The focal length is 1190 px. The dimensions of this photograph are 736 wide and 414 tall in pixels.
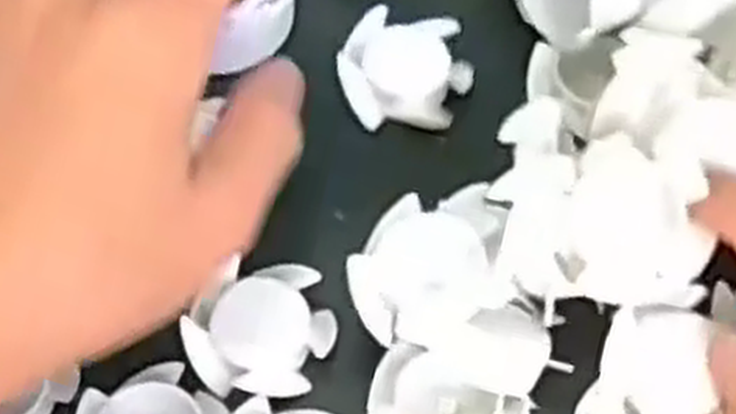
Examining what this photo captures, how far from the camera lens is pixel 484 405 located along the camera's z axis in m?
0.318

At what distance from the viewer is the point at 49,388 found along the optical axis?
1.022 ft

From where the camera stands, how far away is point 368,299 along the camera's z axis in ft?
1.017

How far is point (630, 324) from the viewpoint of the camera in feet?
1.001

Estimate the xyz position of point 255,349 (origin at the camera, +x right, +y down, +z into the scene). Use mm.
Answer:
(-31, 39, 323)

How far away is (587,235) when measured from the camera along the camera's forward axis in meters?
0.301

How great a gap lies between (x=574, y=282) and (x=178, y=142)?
107 millimetres

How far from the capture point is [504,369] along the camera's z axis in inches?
12.38

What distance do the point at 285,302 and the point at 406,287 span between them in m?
0.038

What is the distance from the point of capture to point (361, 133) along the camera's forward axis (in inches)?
14.58

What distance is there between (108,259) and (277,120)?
0.061 meters

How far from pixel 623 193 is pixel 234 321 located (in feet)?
0.358

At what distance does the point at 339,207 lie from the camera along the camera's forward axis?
0.356m

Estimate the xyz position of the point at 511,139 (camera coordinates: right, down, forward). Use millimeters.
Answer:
(39, -18, 331)

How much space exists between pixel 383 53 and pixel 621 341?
12.2 cm

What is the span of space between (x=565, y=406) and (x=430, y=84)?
10.8 cm

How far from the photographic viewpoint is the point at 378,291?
0.310m

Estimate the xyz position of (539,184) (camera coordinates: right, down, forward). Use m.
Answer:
(0.043, -0.006, 0.305)
